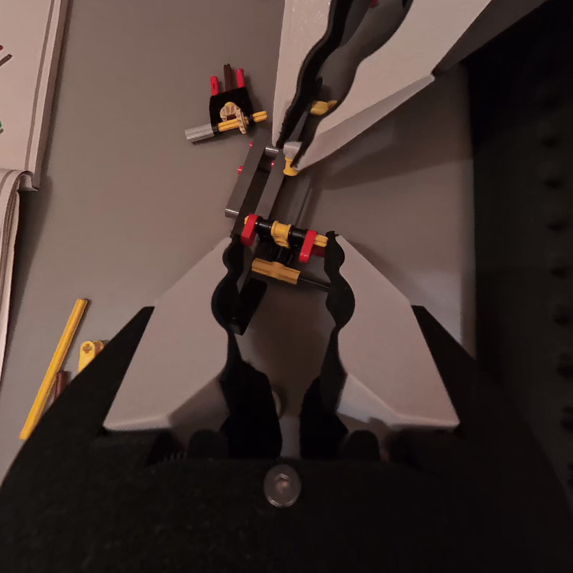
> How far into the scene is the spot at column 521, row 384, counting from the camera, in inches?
5.3 in
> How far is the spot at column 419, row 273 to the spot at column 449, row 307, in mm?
22 mm
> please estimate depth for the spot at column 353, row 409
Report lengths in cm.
7.1 cm
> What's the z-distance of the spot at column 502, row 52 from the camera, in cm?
15.6 cm
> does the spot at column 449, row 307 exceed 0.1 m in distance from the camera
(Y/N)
Y
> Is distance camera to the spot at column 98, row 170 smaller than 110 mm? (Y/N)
N
